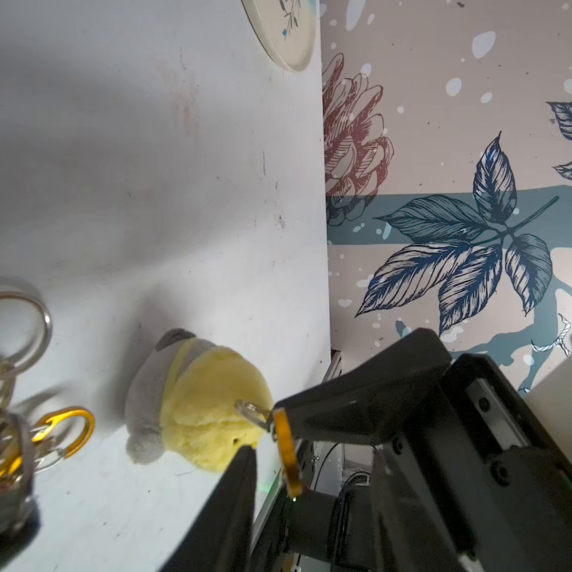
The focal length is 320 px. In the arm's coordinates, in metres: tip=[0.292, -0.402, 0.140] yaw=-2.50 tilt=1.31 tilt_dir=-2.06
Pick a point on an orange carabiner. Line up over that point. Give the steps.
Orange carabiner: pixel (286, 455)
Spot straight below the gripper: (24, 409)
Gap right in the image ≈ -0.005 m, after correcting for the viewing angle (in raw pixels, the point is right of the landing spot)
Gap up in the image ≈ 0.002 m
Image right, in the arm's axes = (cos(yaw), sin(yaw)) = (cos(-2.50), sin(-2.50)) = (-0.801, -0.598)
Image up, in the arm's axes = (-sin(yaw), cos(yaw)) = (0.598, -0.801)
Move = gap right × image right + gap up × image up = -0.005 × (-0.801, -0.598) + 0.002 × (0.598, -0.801) = (0.005, 0.001) m
New position = tip + move = (0.292, -0.402) + (0.005, 0.001) = (0.297, -0.401) m
Length of the move = √(0.005² + 0.001²) = 0.005 m
Already lined up (within 0.02 m)? 0.005 < 0.02, so yes
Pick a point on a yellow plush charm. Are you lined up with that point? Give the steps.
Yellow plush charm: pixel (201, 405)
Spot straight below the gripper: (24, 409)
Gap right in the image ≈ 0.030 m
Gap up in the image ≈ -0.004 m
Image right, in the arm's axes = (cos(yaw), sin(yaw)) = (cos(-2.50), sin(-2.50)) = (-0.801, -0.598)
Image up, in the arm's axes = (-sin(yaw), cos(yaw)) = (0.598, -0.801)
Move = gap right × image right + gap up × image up = 0.030 × (-0.801, -0.598) + (-0.004) × (0.598, -0.801) = (-0.026, -0.015) m
New position = tip + move = (0.292, -0.402) + (-0.026, -0.015) = (0.266, -0.417) m
Length of the move = √((-0.026)² + (-0.015)²) = 0.030 m
Lined up (within 0.02 m)? 0.030 ≥ 0.02, so no
